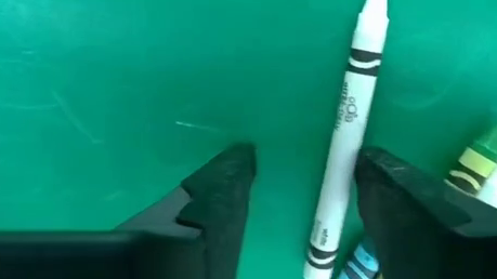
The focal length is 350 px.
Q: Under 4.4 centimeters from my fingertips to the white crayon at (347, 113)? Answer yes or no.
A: yes
